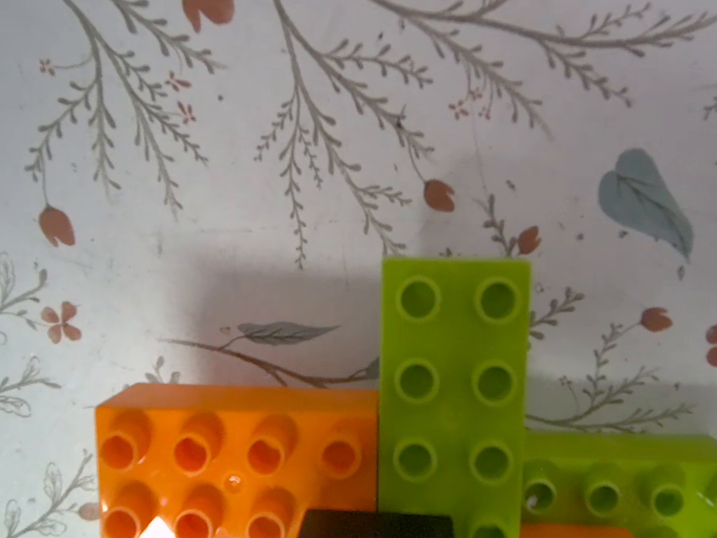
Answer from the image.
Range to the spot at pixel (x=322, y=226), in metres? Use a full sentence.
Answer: The distance from the camera to the spot at pixel (x=322, y=226) is 0.145 metres.
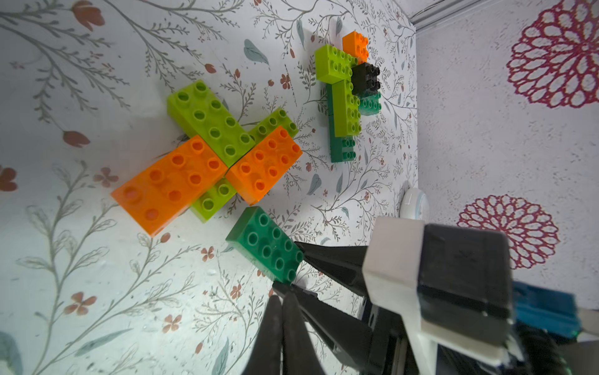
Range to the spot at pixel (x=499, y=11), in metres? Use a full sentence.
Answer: The distance from the camera to the spot at pixel (x=499, y=11) is 0.488 metres.
